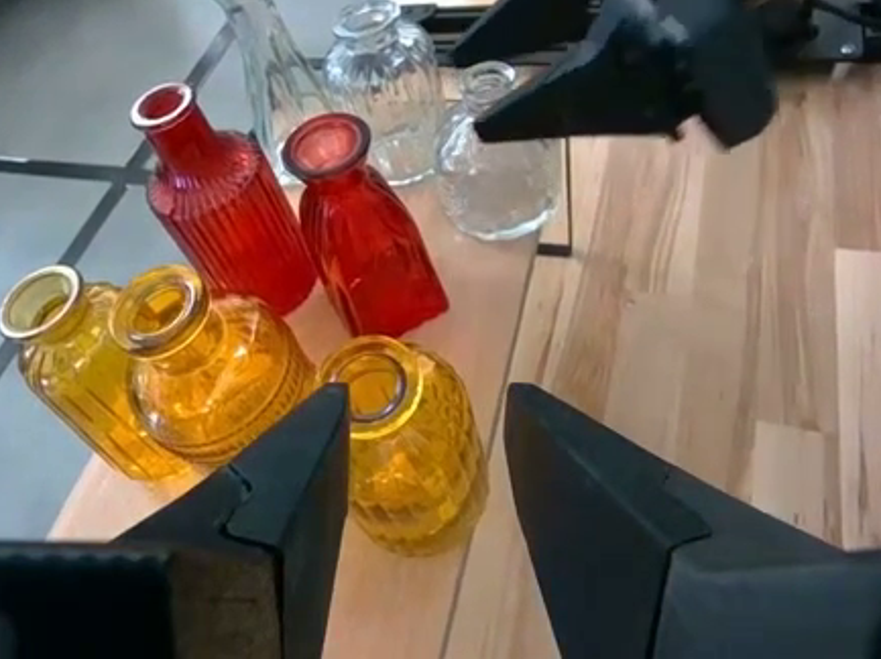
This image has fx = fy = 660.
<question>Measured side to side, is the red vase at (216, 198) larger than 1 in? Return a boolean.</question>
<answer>True</answer>
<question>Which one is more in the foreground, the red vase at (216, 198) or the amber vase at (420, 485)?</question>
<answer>The amber vase, I think.</answer>
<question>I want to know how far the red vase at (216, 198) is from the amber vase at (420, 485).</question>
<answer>Best guess: 15.8 cm.</answer>
